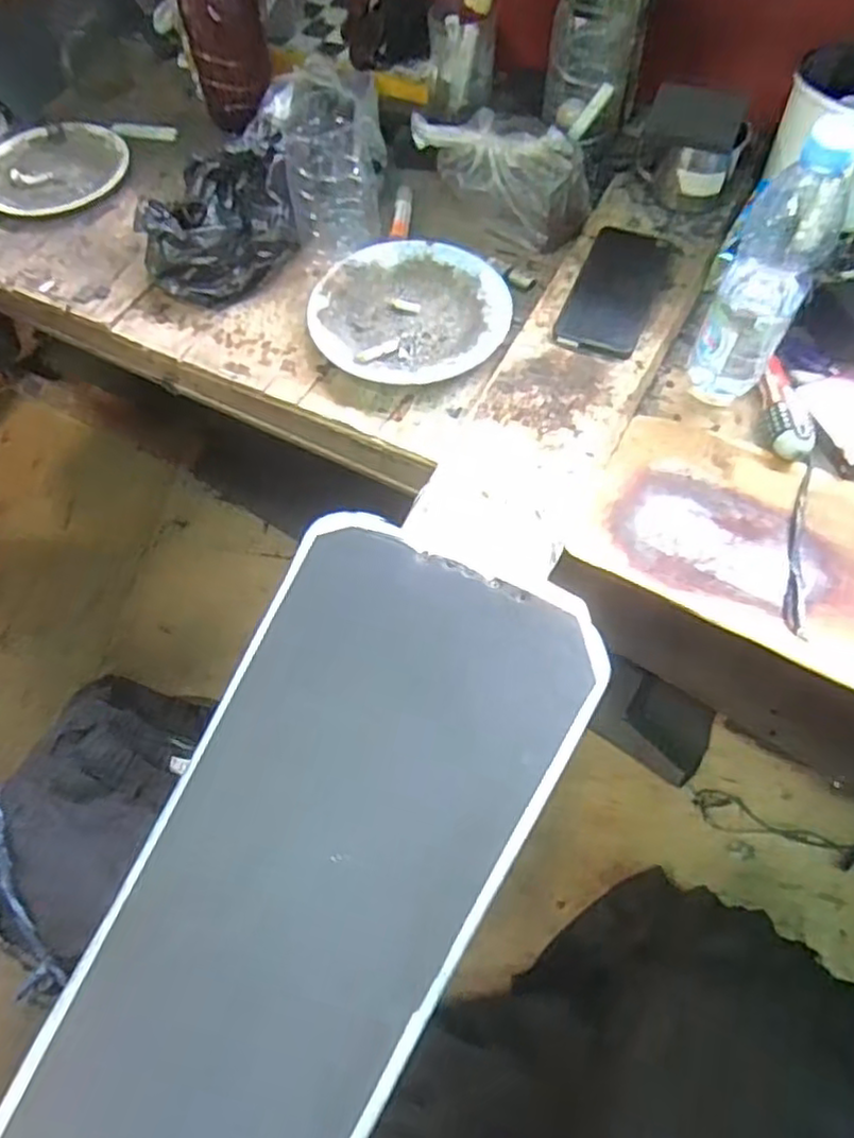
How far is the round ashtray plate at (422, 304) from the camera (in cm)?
72.6
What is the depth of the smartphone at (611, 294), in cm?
72.0
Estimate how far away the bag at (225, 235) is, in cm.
73.4
